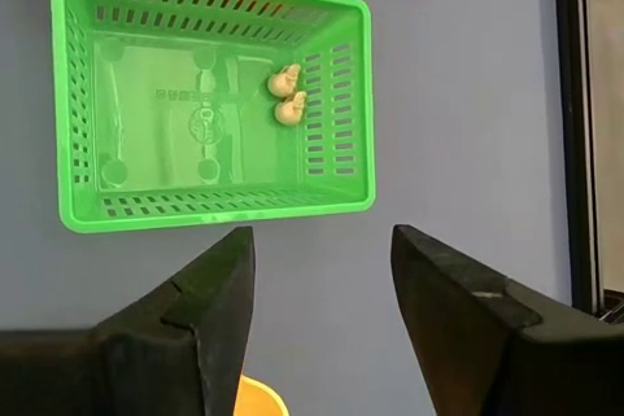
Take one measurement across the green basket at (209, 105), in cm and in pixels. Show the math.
Real size ≈ 15.1 cm
Edge pixels: (55, 92), (370, 82)
Size in pixels = √((370 − 55)² + (92 − 82)²) = 315 px
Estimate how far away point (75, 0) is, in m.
0.18
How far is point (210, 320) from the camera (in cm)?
6.4
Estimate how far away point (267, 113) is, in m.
0.26
